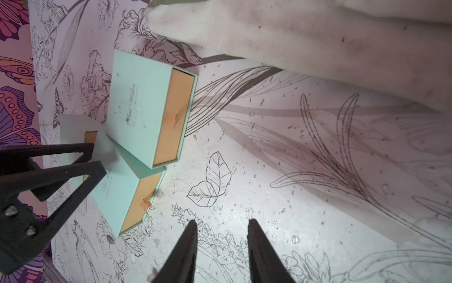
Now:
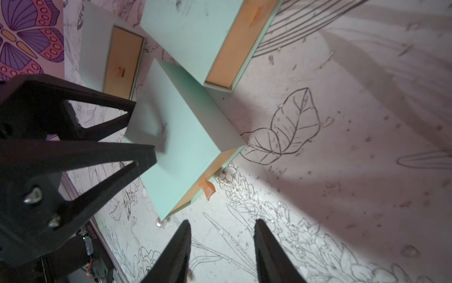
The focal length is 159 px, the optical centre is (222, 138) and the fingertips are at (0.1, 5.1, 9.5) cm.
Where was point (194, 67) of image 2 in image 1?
[144, 159]
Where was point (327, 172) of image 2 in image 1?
[243, 201]
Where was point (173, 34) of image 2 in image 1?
[128, 138]
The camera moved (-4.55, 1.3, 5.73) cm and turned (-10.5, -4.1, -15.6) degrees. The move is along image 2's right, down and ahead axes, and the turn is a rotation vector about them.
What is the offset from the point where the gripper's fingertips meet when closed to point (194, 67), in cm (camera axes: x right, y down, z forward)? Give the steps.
Same point in image 1: (144, 159)
Lens distortion: small, but non-square pixels can throw off triangulation
Depth: about 10.3 cm
Right of the camera: about -1.8 cm
Down from the camera: about -4.3 cm
Offset = (right, down, depth) - fingertips = (-1.8, -4.3, 10.3) - (0.1, 5.1, 9.5) = (-1.9, -9.4, 0.8) cm
If I closed now, would that point be between the fingertips? no
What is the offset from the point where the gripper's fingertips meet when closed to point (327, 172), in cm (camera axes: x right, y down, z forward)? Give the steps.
Same point in image 1: (243, 201)
Lens distortion: small
Without the rotation = (243, 201) rotated by (10.5, 4.1, 15.6) degrees = (240, 175)
Disparity in x = 240 - 327 = -87 px
Pixels from centre = 240 - 222 = 18 px
Depth = (focal length * move right - pixels from centre * move ahead) / disparity = (159 * (-4.55) - 18 * 5.73) / (-87) = (-723.45 - 103.14) / (-87) = -826.59 / (-87) = 9.5 cm
Right of the camera = (x - centre x) * depth / focal length = (327 - 222) * 9.5 / 159 = 6.3 cm
Down from the camera = (y - centre y) * depth / focal length = (172 - 138) * 9.5 / 159 = 2.0 cm
Offset = (right, down, depth) - fingertips = (6.3, 2.0, 9.5) - (0.1, 5.1, 9.5) = (6.2, -3.1, 0.0) cm
If I closed now, would that point be between the fingertips? no
